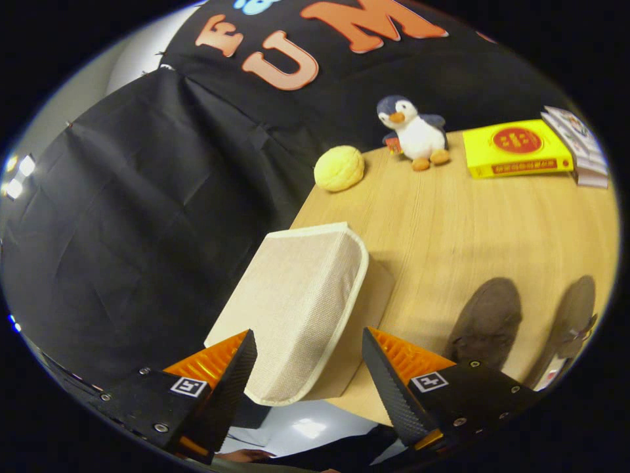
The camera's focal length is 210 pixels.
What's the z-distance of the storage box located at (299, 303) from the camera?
About 23.4 cm.
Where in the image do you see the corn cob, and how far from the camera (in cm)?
Corn cob not visible.
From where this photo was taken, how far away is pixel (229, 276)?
About 92.1 cm.
